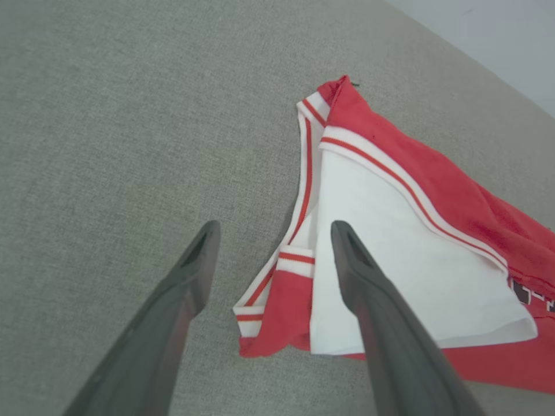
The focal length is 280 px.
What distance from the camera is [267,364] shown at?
0.16 metres

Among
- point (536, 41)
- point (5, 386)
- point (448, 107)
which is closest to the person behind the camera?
point (5, 386)

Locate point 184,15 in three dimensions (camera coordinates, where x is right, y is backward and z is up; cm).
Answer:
(-6.8, -19.8, 14.1)

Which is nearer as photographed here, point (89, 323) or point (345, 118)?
point (89, 323)

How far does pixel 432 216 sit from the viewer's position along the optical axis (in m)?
0.19

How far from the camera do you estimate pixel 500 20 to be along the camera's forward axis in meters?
0.47

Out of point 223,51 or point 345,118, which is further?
point 223,51

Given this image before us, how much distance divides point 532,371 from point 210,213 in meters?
0.27

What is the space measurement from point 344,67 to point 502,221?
0.592ft

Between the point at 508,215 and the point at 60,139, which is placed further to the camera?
the point at 508,215

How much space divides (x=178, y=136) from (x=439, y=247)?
0.18 metres

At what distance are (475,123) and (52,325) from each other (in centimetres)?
37.1

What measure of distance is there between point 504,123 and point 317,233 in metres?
0.30

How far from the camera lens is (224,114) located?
7.13 inches

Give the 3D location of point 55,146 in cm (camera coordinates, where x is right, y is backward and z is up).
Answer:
(-11.9, -14.5, 3.3)

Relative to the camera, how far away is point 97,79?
6.40 inches

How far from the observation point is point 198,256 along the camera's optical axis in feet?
0.29

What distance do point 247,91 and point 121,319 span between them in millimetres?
157

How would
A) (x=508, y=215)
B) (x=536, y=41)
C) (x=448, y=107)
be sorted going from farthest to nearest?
(x=536, y=41), (x=448, y=107), (x=508, y=215)

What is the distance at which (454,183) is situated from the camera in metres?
0.20

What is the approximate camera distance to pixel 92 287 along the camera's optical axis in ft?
0.45

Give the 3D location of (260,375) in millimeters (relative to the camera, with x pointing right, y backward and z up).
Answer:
(-9, -155, -91)

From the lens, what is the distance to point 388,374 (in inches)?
2.43
